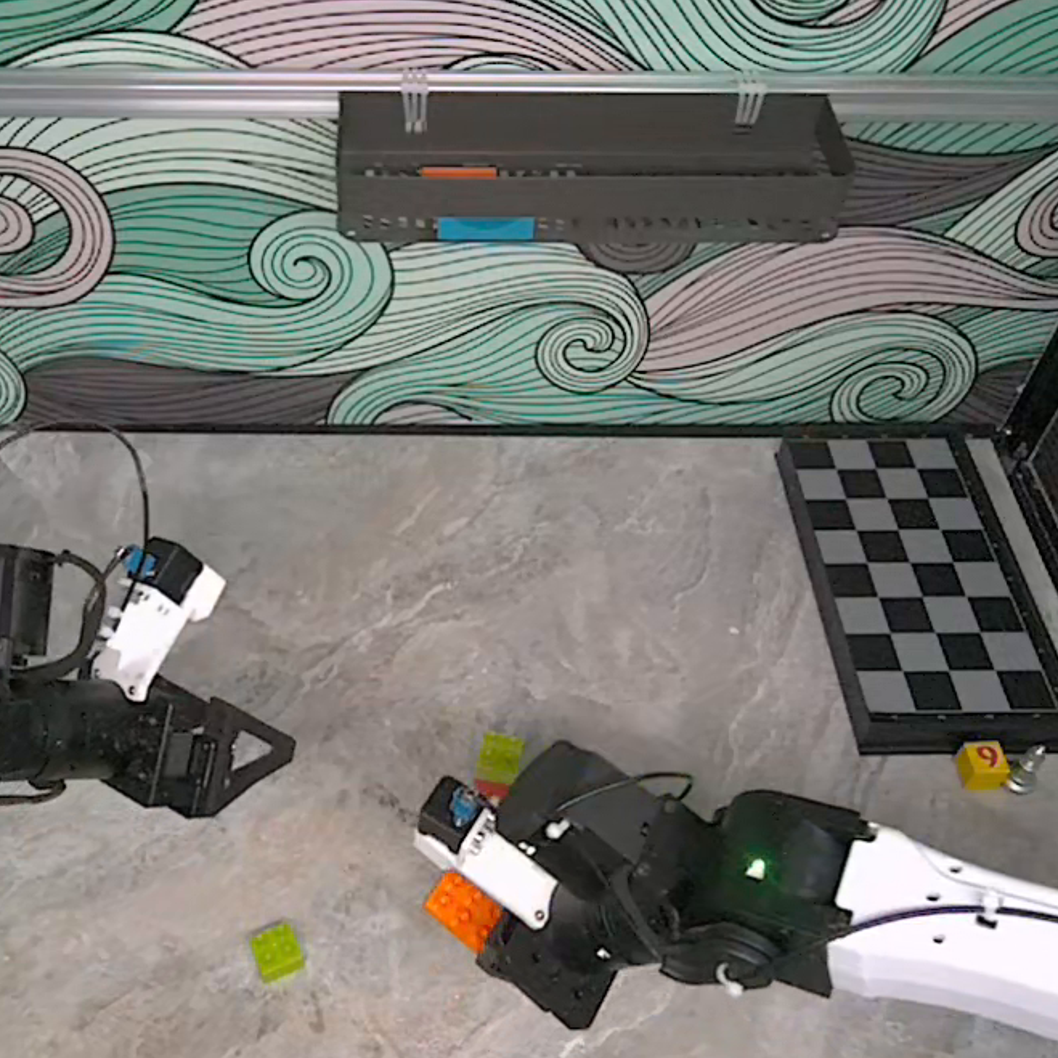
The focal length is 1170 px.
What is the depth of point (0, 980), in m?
0.871
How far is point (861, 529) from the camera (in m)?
1.100
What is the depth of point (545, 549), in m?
1.141
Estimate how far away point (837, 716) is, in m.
1.022
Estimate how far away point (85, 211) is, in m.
1.088
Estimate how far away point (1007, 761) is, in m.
0.954
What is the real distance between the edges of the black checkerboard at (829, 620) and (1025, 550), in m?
0.203
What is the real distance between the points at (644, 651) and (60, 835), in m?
0.528
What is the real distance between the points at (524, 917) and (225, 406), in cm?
72.9
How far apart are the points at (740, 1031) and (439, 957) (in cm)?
22.5
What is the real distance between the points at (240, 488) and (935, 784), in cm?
70.3
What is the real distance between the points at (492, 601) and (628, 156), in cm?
41.5
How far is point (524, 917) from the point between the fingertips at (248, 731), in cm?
21.6
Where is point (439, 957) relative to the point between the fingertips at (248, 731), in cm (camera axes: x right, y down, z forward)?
12.6, 19.3, 12.5
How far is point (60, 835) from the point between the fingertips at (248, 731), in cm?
28.9
